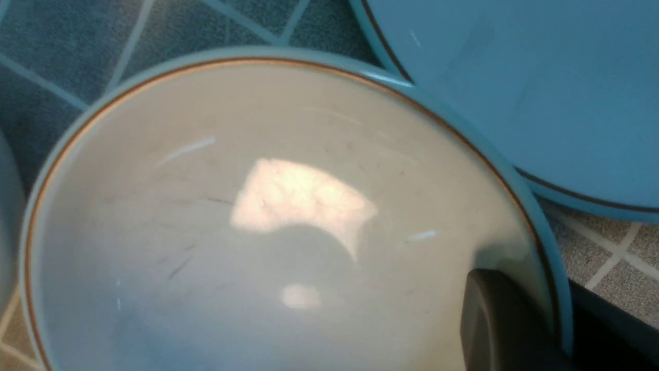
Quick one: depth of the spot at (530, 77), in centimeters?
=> 11.9cm.
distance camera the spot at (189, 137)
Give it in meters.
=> 0.115m.
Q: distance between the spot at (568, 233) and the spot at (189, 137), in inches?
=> 4.3in.
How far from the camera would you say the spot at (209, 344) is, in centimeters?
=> 12.9cm.
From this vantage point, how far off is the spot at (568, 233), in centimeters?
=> 13.5cm.
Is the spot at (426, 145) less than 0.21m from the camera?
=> Yes.
